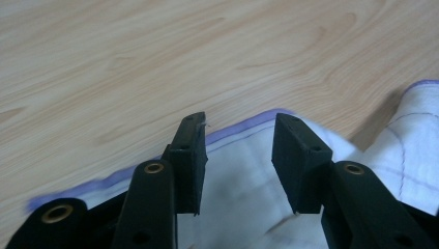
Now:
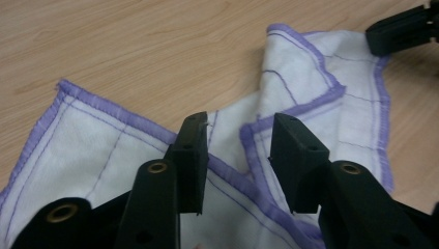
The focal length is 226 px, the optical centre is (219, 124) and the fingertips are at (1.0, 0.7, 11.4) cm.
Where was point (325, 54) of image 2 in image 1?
out of view
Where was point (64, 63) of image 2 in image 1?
[147, 104]
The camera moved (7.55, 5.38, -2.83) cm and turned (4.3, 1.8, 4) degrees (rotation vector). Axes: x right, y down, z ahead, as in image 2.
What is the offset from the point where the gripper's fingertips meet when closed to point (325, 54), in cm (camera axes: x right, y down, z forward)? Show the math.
Match in image 1: out of view, so can't triangulate
Estimated depth ≈ 19.7 cm
Right of the camera = (x − centre x) × depth ÷ focal length = (325 − 219) × 19.7 ÷ 226 = 9.2 cm
Down from the camera = (y − centre y) × depth ÷ focal length = (54 − 124) × 19.7 ÷ 226 = -6.1 cm
From the fingertips = (right, down, depth) − fingertips = (9.2, -6.1, 19.7) − (1.0, 0.7, 11.4) = (8.2, -6.8, 8.3) cm
Between the fingers? no
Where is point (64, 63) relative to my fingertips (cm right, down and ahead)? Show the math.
Match in image 1: (147, 104)
Lens distortion: small
Without the rotation = (147, 104) rotated by (-4.3, -1.8, -4) degrees = (139, 126)
Parallax in x = 139 − 64 = 75 px
Pixels from centre = 139 − 219 = -80 px
Depth = (focal length × move right − pixels from centre × move ahead) ÷ parallax = (226 × 7.55 − (-80) × (-2.83)) ÷ 75 = (1706.3 − 226.4) ÷ 75 = 1479.9 ÷ 75 = 19.7 cm
Right of the camera ≈ -13.7 cm
Down from the camera ≈ -5.4 cm
From the fingertips = (right, down, depth) − fingertips = (-13.7, -5.4, 19.7) − (1.0, 0.7, 11.4) = (-14.7, -6.1, 8.3) cm
Between the fingers? no
